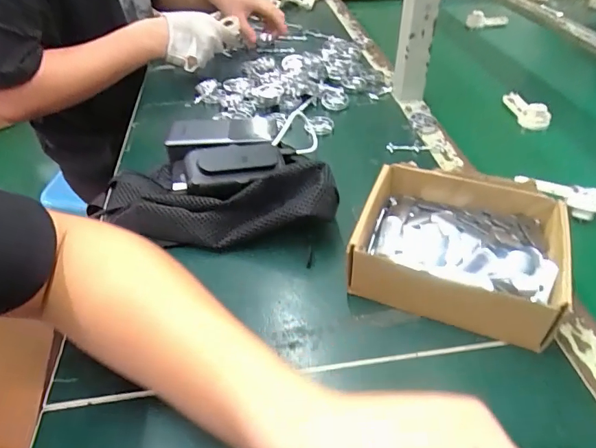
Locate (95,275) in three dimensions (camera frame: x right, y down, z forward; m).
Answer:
(-0.139, 0.036, 0.298)

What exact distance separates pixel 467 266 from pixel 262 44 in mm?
626

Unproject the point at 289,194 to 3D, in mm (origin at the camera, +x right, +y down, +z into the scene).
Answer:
(-8, -29, 424)

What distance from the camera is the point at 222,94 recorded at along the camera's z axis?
2.180 ft

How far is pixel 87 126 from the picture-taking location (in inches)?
30.07

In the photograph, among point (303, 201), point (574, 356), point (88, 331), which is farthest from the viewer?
point (303, 201)

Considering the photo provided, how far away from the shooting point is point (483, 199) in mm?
431

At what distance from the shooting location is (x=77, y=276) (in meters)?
0.298

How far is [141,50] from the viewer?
64.4cm

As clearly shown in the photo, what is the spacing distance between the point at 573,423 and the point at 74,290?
358 millimetres

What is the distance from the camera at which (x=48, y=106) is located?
0.643 m

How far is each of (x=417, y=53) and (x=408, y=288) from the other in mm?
396

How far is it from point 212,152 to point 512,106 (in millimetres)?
486

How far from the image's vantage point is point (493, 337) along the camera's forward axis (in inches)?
13.81

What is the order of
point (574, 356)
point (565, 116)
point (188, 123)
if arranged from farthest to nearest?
point (565, 116) → point (188, 123) → point (574, 356)

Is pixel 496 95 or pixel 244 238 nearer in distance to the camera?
pixel 244 238

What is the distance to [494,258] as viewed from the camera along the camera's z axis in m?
0.362

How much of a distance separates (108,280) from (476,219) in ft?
1.094

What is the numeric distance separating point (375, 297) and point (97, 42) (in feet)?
1.793

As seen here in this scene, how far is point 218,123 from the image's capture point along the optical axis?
51.2 cm

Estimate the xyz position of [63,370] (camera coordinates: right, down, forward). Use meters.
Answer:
(-0.182, 0.113, 0.335)

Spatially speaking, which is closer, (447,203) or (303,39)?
(447,203)

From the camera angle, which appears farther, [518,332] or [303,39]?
[303,39]
